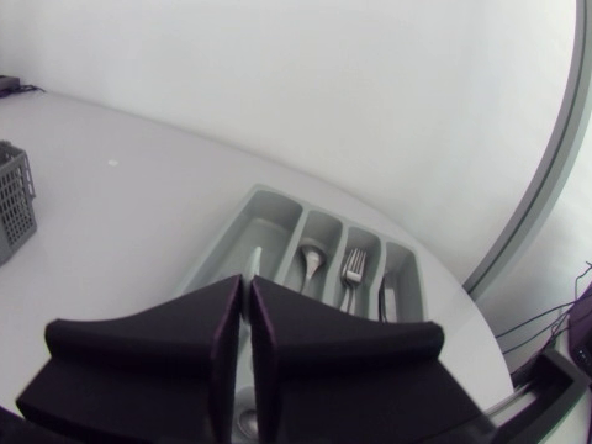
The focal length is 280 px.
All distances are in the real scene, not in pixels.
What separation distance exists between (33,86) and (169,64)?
2.310ft

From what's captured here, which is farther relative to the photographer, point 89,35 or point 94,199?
point 89,35

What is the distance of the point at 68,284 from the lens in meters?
0.231

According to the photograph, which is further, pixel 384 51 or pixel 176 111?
pixel 176 111

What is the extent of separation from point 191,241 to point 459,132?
626mm

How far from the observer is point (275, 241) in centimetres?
42.5

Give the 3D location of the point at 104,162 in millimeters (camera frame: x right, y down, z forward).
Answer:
(-366, -114, 440)

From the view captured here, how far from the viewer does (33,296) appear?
0.195m

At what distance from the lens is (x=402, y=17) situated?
465 millimetres

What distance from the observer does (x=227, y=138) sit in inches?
26.80

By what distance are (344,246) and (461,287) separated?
32.1 centimetres

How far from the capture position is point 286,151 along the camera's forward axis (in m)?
0.674

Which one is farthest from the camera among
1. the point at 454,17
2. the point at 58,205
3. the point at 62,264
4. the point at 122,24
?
the point at 122,24

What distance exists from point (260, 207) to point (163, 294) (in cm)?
20.8

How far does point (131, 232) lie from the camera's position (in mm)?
335

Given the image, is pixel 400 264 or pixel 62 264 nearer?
pixel 62 264

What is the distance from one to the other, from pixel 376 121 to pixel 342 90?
10.5 cm

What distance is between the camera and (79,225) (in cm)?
30.3

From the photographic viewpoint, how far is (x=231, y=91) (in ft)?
2.023

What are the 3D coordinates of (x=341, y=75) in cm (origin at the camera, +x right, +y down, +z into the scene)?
(11.1, -32.1, 56.1)

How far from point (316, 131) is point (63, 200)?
545 millimetres

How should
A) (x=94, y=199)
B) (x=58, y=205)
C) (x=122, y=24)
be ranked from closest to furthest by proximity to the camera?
1. (x=58, y=205)
2. (x=94, y=199)
3. (x=122, y=24)

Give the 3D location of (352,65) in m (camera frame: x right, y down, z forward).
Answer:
(0.137, -0.339, 0.546)
